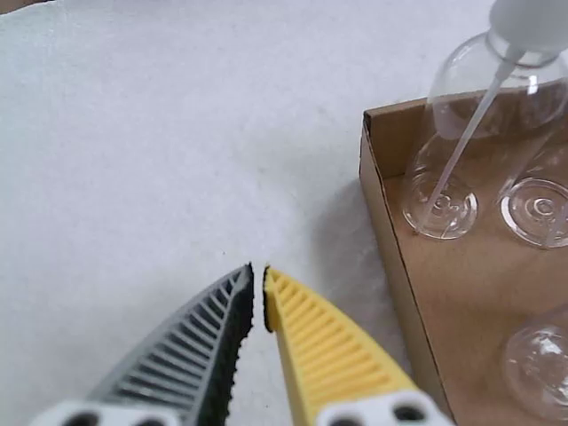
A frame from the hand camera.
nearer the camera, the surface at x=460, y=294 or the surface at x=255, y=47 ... the surface at x=460, y=294
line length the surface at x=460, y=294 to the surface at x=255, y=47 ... 6.8 inches
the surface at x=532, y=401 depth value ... 6.1 inches
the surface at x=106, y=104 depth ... 9.0 inches
